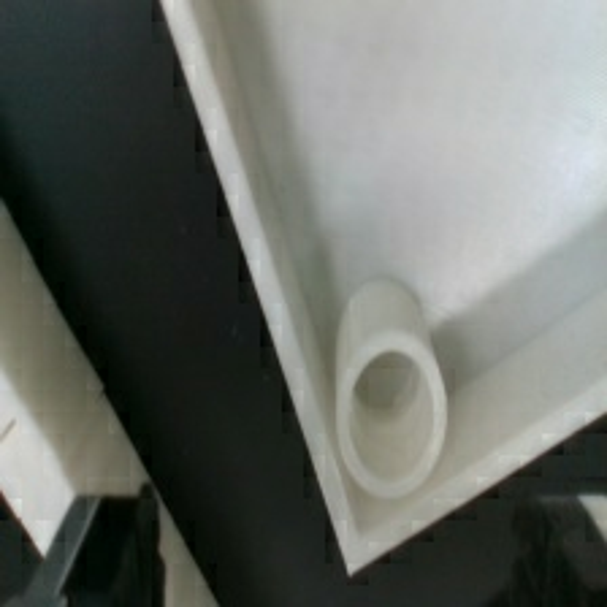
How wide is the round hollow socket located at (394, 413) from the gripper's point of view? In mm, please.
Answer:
around 31 millimetres
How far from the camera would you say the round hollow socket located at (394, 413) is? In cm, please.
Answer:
around 14.9 centimetres
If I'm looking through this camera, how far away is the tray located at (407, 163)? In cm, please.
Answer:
around 13.7 centimetres
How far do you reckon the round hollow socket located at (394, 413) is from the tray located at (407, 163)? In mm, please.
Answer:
around 48 millimetres
